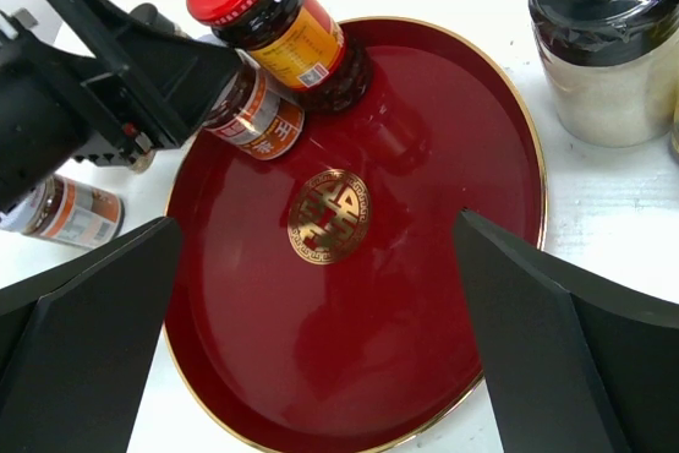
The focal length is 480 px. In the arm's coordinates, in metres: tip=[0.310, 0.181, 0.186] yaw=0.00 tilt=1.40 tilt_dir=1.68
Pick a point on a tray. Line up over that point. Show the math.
Tray: at (341, 343)
Where the gripper would land: (476, 311)
Gap right in the picture ≈ -0.088 m
Gap up in the picture ≈ -0.010 m
Picture right, in the arm's axes = (cos(yaw), sin(yaw)) = (cos(0.00), sin(0.00)) = (1.000, 0.000)
Picture up, in the arm's axes = (-sin(yaw), cos(yaw)) = (0.000, 1.000)
Move = gap right * picture right + gap up * picture up = -0.088 * (1.000, 0.000) + (-0.010) * (0.000, 1.000) = (-0.088, -0.010) m
Target = tip + move = (0.310, 0.181) + (-0.088, -0.010) = (0.222, 0.171) m
Length of the move = sqrt((-0.088)^2 + (-0.010)^2) = 0.089 m
Lined up to begin with (within 0.02 m)? 0.089 >= 0.02, so no
